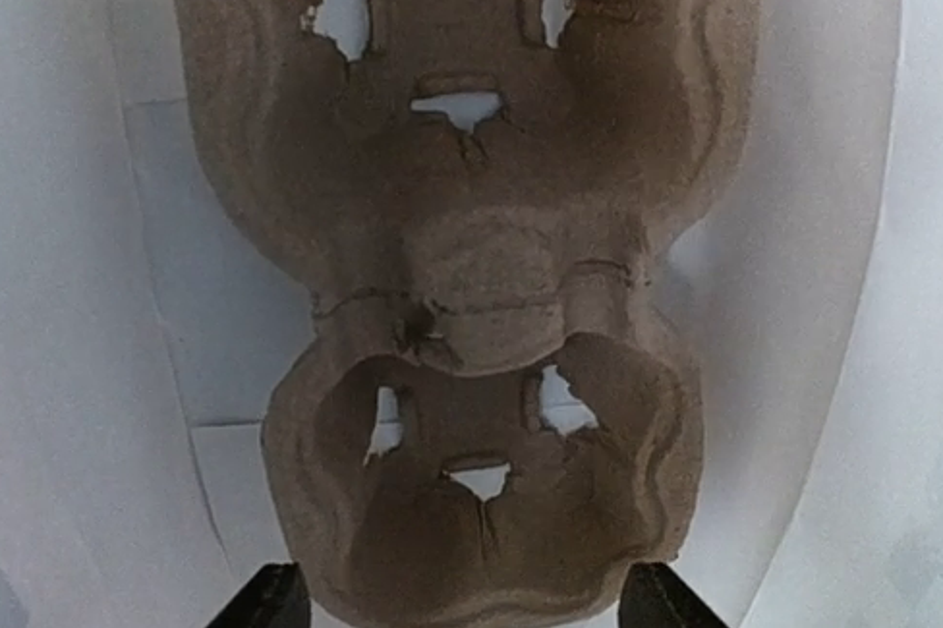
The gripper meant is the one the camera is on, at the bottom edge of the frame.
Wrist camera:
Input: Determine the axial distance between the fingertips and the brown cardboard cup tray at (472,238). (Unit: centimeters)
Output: Approximately 5.3 centimetres
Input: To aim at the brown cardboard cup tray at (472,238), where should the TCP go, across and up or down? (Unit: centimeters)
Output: 0.2 centimetres to the right, 3.9 centimetres up
